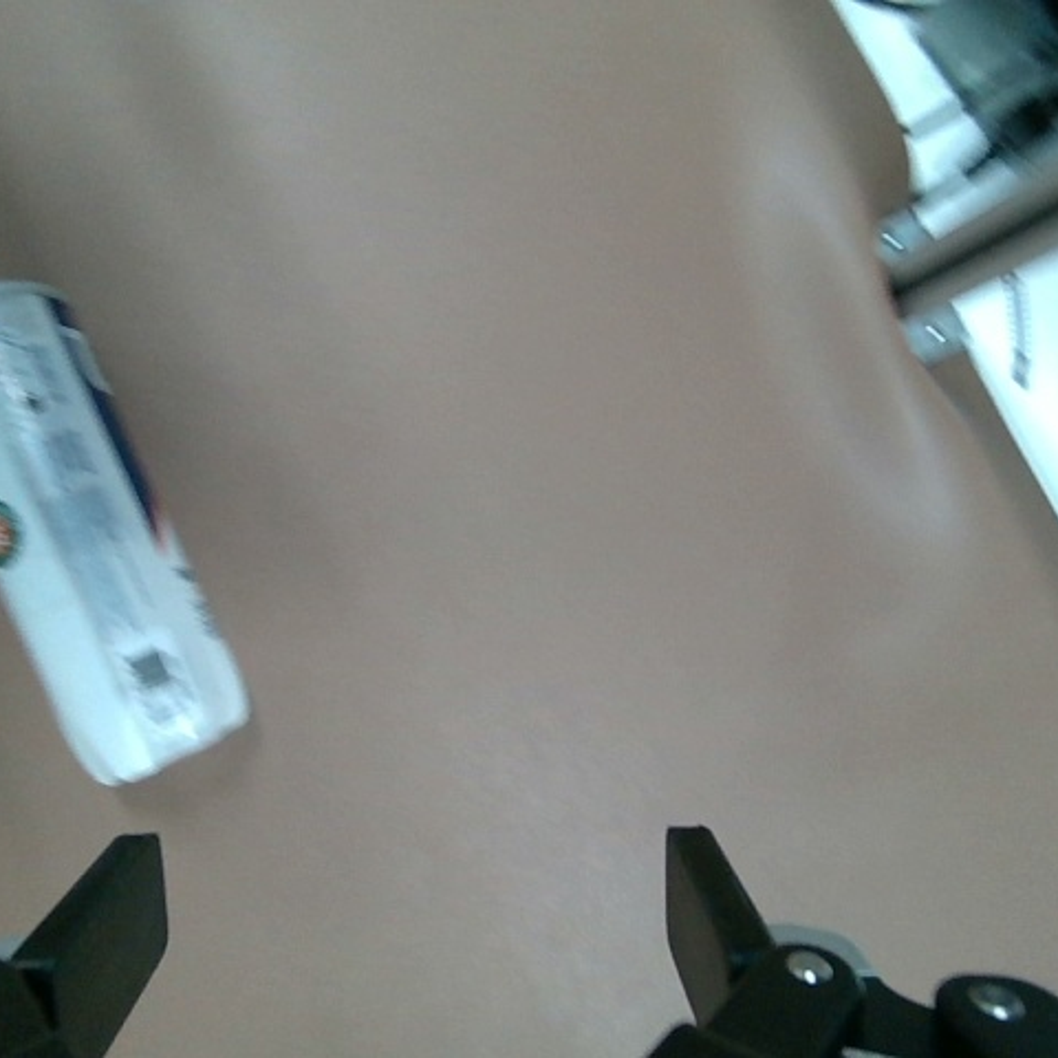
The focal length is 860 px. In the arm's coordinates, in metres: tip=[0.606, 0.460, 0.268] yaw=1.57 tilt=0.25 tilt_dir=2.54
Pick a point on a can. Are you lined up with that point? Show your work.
Can: pixel (71, 530)
Spot straight below the gripper: (371, 698)
Offset right in the picture ≈ -0.124 m
Offset up in the picture ≈ 0.078 m
Picture right, in the arm's axes = (cos(yaw), sin(yaw)) = (cos(1.57), sin(1.57)) = (0.001, 1.000)
Picture up, in the arm's axes = (-sin(yaw), cos(yaw)) = (-1.000, 0.001)
Move = offset right · picture right + offset up · picture up = -0.124 · (0.001, 1.000) + 0.078 · (-1.000, 0.001) = (-0.078, -0.124) m
Goal = tip + move = (0.606, 0.460) + (-0.078, -0.124) = (0.528, 0.336) m
Distance to move = √((-0.078)² + (-0.124)²) = 0.146 m
Lined up (within 0.02 m)? 0.146 ≥ 0.02, so no
